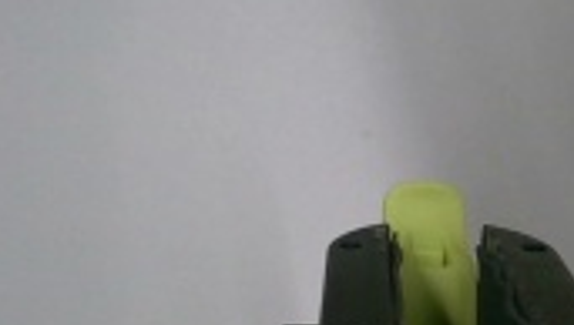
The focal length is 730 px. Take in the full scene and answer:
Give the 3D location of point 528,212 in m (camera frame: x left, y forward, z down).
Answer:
(-0.065, 0.191, 0.014)

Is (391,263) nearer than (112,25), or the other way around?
(391,263)

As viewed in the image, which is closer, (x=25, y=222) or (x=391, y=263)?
(x=391, y=263)

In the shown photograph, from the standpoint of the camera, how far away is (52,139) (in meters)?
0.219

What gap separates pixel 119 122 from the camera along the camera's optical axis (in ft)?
0.716

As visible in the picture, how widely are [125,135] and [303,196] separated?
55 millimetres

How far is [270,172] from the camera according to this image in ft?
0.674

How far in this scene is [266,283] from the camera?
7.52 inches

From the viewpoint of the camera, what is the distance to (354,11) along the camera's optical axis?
0.227 metres

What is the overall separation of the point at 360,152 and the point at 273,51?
1.69 inches

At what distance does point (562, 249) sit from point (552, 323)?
0.413 ft

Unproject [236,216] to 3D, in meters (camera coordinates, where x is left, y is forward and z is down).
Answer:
(0.013, 0.201, 0.015)

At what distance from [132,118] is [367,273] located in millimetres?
147

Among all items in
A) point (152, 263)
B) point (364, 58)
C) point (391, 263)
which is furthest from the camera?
point (364, 58)

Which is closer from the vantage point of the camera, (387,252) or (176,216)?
(387,252)

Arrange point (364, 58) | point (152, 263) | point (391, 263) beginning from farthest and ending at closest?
point (364, 58) > point (152, 263) > point (391, 263)

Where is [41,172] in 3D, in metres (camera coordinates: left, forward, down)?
(0.068, 0.214, 0.003)

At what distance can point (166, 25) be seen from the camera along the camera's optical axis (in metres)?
0.232

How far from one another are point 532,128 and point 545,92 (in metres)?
0.013

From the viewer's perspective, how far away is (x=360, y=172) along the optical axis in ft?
0.663

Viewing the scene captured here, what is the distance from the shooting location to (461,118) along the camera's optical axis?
20.6 centimetres

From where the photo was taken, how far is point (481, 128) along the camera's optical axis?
204 mm

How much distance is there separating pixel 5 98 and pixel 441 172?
130 millimetres
